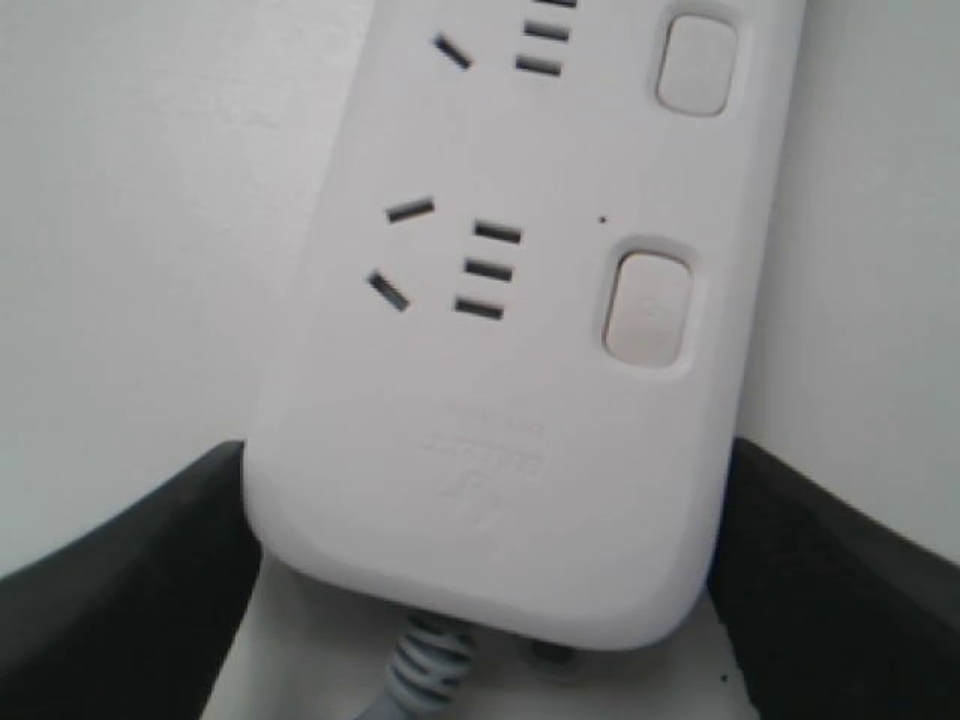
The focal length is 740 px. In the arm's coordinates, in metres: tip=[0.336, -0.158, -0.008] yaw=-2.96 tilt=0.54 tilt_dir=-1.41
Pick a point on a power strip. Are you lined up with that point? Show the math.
Power strip: at (495, 375)
Going straight down, the gripper lands at: (487, 523)
Error right in the picture ≈ 0.001 m
Error up in the picture ≈ 0.021 m
Picture right, in the arm's axes = (cos(yaw), sin(yaw)) = (cos(-2.96), sin(-2.96)) = (-0.984, -0.181)
Picture up, in the arm's axes = (-sin(yaw), cos(yaw)) = (0.181, -0.984)
Move = error right × picture right + error up × picture up = 0.001 × (-0.984, -0.181) + 0.021 × (0.181, -0.984) = (0.003, -0.021) m
New position = tip + move = (0.336, -0.158) + (0.003, -0.021) = (0.339, -0.179) m
Distance to move = √(0.003² + (-0.021)²) = 0.021 m
Lined up (within 0.02 m)? 0.021 ≥ 0.02, so no
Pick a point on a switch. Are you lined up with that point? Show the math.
Switch: at (648, 308)
Going straight down, the gripper lands at: (487, 523)
Error right in the picture ≈ 0.024 m
Error up in the picture ≈ 0.032 m
Picture right, in the arm's axes = (cos(yaw), sin(yaw)) = (cos(-2.96), sin(-2.96)) = (-0.984, -0.181)
Picture up, in the arm's axes = (-sin(yaw), cos(yaw)) = (0.181, -0.984)
Move = error right × picture right + error up × picture up = 0.024 × (-0.984, -0.181) + 0.032 × (0.181, -0.984) = (-0.018, -0.036) m
New position = tip + move = (0.336, -0.158) + (-0.018, -0.036) = (0.318, -0.194) m
Distance to move = √((-0.018)² + (-0.036)²) = 0.040 m
Lined up (within 0.02 m)? 0.040 ≥ 0.02, so no
